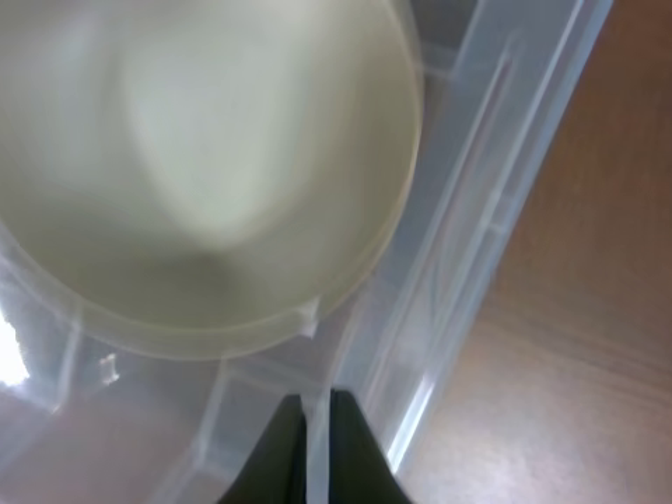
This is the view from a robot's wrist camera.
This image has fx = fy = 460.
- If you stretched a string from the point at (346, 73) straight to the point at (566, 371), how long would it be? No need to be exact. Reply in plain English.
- Approximately 214 mm.
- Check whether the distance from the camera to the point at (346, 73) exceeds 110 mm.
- yep
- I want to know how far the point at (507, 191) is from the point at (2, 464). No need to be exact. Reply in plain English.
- roughly 390 mm
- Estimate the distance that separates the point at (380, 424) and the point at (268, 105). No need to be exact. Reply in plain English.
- approx 205 mm
